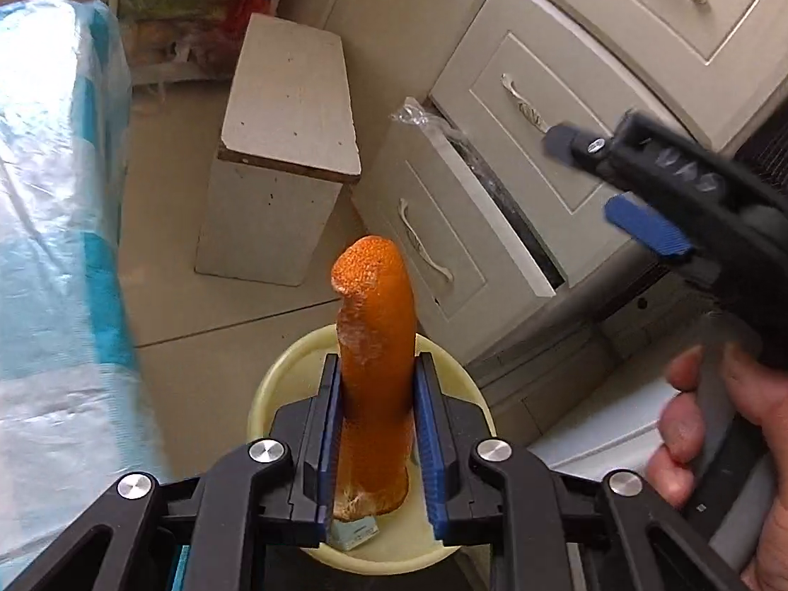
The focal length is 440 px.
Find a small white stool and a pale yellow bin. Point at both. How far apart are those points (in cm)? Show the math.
Small white stool: pixel (288, 153), depth ≈ 46.7 cm
Pale yellow bin: pixel (405, 546), depth ≈ 33.2 cm
Difference in the image plane ≈ 39.5 cm
Depth difference = 46.7 − 33.2 = 13.5 cm
Distance = √(difference in the image plane² + depth difference²) = √(39.5² + 13.5²) = 41.7 cm
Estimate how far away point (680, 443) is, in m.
0.115
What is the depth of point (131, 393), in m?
0.123
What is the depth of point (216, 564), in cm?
4.7
